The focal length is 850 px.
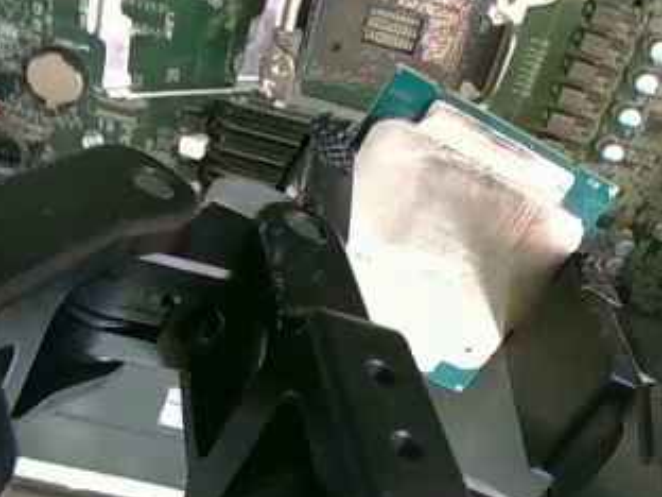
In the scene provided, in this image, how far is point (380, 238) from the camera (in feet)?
0.480

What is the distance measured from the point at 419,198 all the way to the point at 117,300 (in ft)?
0.190

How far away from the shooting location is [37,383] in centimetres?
9.8

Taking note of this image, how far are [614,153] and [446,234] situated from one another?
187mm

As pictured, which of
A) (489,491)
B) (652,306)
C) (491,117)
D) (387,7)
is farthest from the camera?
(652,306)

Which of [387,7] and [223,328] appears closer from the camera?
[223,328]

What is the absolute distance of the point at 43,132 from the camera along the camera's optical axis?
0.333m

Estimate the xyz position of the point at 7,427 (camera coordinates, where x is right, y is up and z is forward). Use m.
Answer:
(-0.025, -0.014, 0.066)

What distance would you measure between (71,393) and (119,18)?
0.600 feet

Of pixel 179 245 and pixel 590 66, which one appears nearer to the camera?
pixel 179 245

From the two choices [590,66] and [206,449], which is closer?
[206,449]

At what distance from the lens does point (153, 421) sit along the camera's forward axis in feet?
0.809

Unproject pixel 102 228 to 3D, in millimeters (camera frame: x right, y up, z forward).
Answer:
(-25, 2, 94)

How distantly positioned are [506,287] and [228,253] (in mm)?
58

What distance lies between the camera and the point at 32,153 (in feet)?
1.107

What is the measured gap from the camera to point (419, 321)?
154 millimetres

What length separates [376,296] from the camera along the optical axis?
15.2 cm

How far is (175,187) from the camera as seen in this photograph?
10.7 centimetres

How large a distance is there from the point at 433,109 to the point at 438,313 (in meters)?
0.038

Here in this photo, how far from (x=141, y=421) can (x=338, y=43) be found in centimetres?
14.5

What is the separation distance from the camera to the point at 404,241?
14.6 centimetres

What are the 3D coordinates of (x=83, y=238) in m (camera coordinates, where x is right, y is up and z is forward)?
(-0.026, 0.001, 0.090)

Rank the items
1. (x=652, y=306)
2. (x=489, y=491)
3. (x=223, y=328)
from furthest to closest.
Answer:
(x=652, y=306) → (x=223, y=328) → (x=489, y=491)
